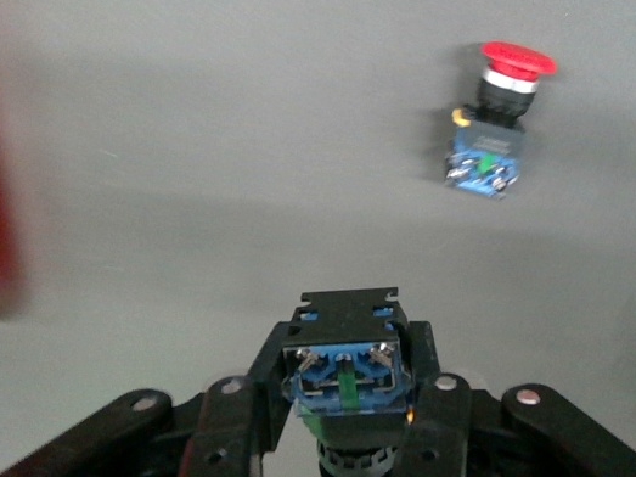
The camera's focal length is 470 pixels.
> Can u tell how long the red-capped button is
Measure in mm.
about 35 mm
> I want to know how far the red-capped button is from the camera. Measure in mm.
about 223 mm
